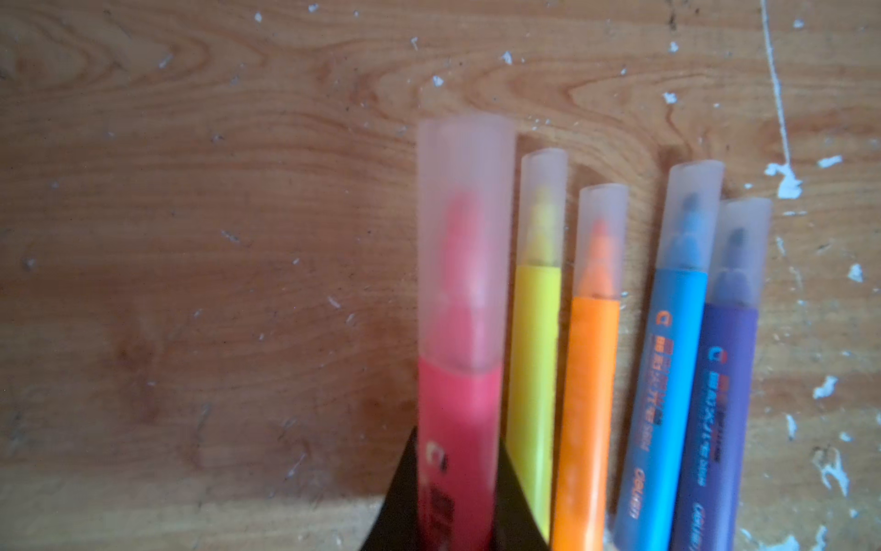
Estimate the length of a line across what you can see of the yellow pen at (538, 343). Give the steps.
True size ≈ 1.4 cm
Endpoints: (511, 342), (557, 344)
Size in the image = √((557 − 511)² + (344 − 342)²) = 46 px
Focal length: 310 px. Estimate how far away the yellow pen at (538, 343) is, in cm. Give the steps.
Depth = focal length × true size / size in the image = 310 × 1.4 / 46 = 9.4 cm
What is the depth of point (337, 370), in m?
0.106
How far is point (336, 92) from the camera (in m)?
0.108
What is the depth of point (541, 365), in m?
0.099
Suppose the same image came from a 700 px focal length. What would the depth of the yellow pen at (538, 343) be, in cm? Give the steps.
Depth = focal length × true size / size in the image = 700 × 1.4 / 46 = 21.3 cm
